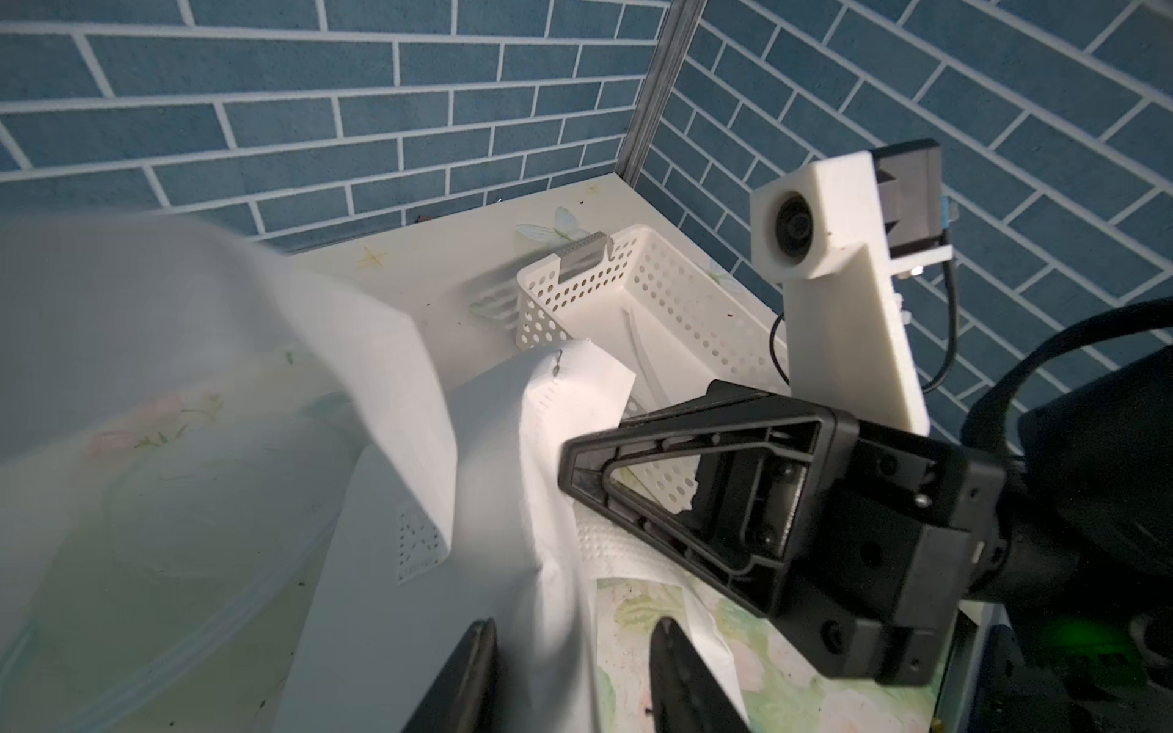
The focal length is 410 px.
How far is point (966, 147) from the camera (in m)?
0.47
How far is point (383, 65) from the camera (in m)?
0.40
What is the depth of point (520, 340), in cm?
44.4
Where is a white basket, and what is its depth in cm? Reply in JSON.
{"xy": [645, 303], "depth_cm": 54.4}
